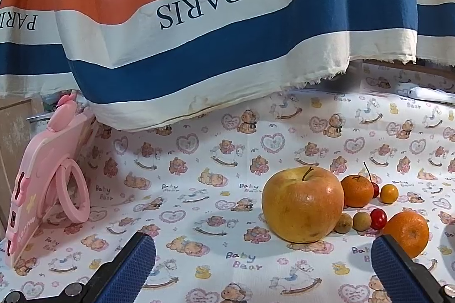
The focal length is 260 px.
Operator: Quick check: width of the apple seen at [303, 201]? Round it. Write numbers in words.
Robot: Three inches.
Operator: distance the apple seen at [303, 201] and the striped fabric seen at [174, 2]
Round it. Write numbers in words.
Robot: Twelve inches.
